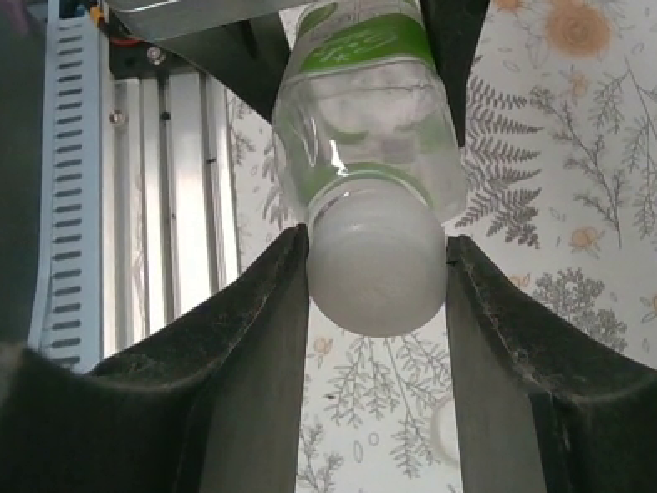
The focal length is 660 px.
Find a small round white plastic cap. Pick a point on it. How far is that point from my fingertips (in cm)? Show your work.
Where the fingertips would meet: pixel (380, 249), depth ≈ 14.9 cm
Small round white plastic cap: pixel (375, 263), depth ≈ 13.8 cm
Forward = object depth - fingertip depth = 13.8 - 14.9 = -1.1 cm
Right of the fingertips ≈ -0.1 cm
Down from the fingertips ≈ 0.2 cm
Distance = √(forward² + right² + down²) = √((-1.1)² + (-0.1)² + 0.2²) = 1.1 cm
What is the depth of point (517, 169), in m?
0.44
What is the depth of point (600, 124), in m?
0.45
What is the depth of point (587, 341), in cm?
8.6
